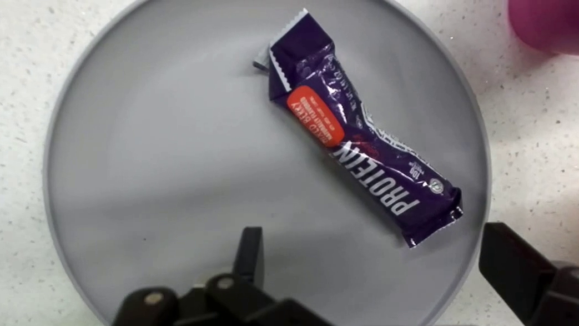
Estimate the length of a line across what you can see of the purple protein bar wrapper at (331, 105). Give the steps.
Actual size: about 14.3 cm
Edges: (274, 38), (438, 230)
Size in pixels = sqrt((438 - 274)^2 + (230 - 38)^2) = 253 px
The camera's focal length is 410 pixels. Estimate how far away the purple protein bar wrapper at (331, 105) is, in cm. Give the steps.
Distance = focal length * actual size / size in pixels = 410 * 14.3 / 253 = 23.2 cm
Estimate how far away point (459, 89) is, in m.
0.229
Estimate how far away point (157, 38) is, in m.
0.223
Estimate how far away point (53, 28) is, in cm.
22.8
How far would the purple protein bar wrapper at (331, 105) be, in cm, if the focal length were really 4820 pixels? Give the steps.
Distance = focal length * actual size / size in pixels = 4820 * 14.3 / 253 = 272.4 cm
